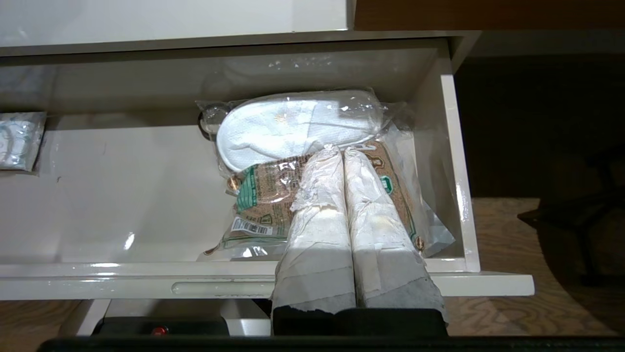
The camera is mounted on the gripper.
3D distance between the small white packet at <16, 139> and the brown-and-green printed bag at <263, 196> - 17.8 inches
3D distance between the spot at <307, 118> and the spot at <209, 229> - 9.6 inches
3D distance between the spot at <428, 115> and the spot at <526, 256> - 25.5 inches
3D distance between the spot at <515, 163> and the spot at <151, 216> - 37.2 inches
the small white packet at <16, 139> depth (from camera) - 20.9 inches
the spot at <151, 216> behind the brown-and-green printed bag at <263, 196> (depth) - 2.9 inches
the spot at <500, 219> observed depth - 34.3 inches
